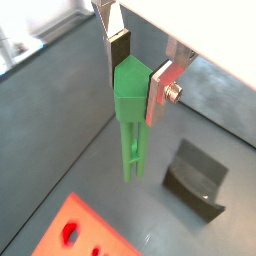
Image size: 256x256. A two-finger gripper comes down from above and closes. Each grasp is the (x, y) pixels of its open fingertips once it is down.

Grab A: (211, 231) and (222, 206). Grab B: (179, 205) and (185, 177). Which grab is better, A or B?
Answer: B

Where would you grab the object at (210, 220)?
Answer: [[182, 210], [197, 187]]

